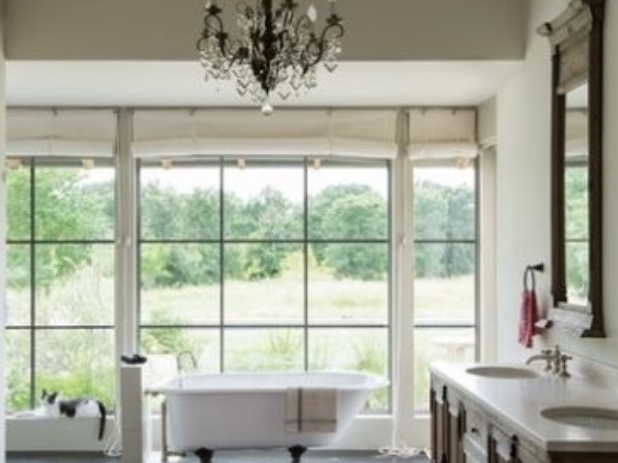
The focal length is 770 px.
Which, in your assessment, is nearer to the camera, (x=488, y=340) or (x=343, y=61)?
(x=343, y=61)

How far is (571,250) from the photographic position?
12.7ft

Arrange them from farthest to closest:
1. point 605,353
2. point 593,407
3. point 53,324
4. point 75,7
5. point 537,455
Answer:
point 53,324 → point 75,7 → point 605,353 → point 593,407 → point 537,455

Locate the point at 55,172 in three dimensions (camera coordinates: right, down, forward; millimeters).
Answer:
(-2030, -475, 6102)

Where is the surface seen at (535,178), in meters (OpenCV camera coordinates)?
(1.25, -0.29, 4.38)

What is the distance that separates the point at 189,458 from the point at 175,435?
540 mm

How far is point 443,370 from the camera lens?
3.84m

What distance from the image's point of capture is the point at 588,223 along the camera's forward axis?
3647 millimetres

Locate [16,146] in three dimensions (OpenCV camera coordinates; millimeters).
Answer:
(-2265, -657, 5894)

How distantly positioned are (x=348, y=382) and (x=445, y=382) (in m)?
2.15

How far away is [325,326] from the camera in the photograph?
625 centimetres

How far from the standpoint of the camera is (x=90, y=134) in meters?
5.99

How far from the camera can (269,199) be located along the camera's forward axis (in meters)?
6.25

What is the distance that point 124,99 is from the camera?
18.8 ft

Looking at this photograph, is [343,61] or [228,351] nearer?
[343,61]

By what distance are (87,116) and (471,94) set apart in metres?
2.91

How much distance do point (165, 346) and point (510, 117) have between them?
3.14 m

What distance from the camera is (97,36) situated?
179 inches

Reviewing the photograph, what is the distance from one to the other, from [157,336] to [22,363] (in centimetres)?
109

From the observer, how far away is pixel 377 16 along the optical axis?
4681mm

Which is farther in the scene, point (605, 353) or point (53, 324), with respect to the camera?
point (53, 324)

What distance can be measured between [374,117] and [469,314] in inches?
68.8

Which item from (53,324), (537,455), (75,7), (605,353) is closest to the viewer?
(537,455)
